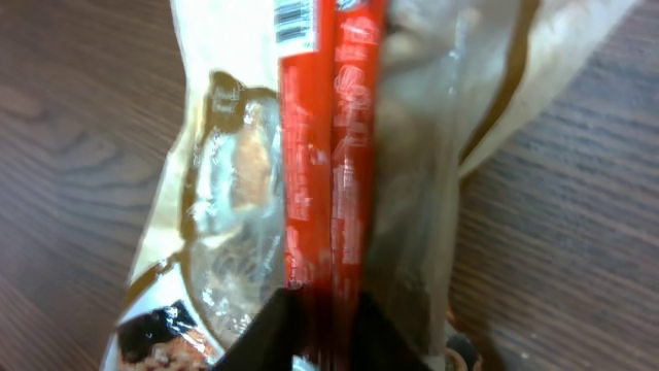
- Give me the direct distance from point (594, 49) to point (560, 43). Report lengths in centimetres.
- About 0.9 centimeters.
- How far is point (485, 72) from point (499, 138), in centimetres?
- About 2.1 centimeters.
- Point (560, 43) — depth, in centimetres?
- About 9.6 centimeters.
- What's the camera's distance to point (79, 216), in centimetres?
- About 18.8 centimeters.
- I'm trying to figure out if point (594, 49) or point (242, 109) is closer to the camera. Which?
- Point (594, 49).
